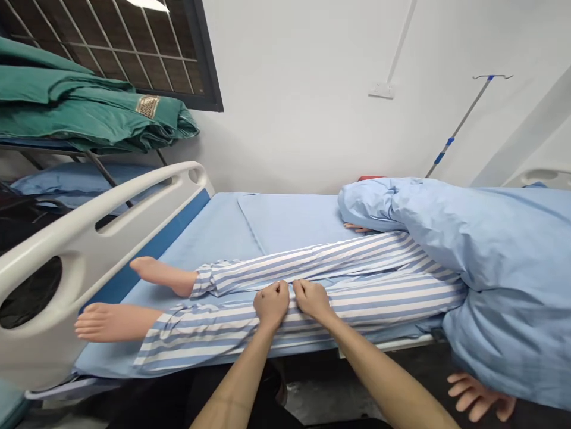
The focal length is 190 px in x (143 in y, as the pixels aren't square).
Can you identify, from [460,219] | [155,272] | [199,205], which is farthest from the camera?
[199,205]

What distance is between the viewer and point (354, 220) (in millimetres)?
785

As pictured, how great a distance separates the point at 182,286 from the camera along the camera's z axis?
539mm

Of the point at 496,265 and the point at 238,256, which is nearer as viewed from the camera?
the point at 496,265

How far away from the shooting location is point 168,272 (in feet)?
1.741

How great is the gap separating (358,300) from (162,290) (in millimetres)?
538

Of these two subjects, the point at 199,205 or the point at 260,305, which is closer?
the point at 260,305

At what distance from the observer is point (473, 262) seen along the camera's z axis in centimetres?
33.7

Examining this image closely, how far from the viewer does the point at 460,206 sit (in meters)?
0.412

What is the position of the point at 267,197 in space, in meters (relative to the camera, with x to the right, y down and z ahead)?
(-0.087, -0.123, 1.087)

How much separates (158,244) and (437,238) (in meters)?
0.844

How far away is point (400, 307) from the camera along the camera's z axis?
1.273 ft

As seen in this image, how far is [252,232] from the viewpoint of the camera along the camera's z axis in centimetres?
80.4

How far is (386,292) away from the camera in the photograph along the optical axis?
42.3cm

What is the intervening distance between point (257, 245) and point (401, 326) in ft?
1.793

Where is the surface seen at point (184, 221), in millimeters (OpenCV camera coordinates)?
(-387, 36, 844)

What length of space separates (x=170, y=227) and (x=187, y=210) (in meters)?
0.128

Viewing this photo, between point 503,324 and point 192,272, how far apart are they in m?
0.714

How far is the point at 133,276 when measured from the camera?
588mm

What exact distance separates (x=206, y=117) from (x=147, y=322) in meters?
1.357

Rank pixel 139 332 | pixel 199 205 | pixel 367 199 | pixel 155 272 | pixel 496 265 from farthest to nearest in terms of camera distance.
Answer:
pixel 199 205
pixel 367 199
pixel 155 272
pixel 139 332
pixel 496 265

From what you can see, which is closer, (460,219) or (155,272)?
(460,219)

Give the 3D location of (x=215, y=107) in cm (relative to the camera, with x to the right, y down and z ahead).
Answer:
(-39.3, -83.1, 121.5)
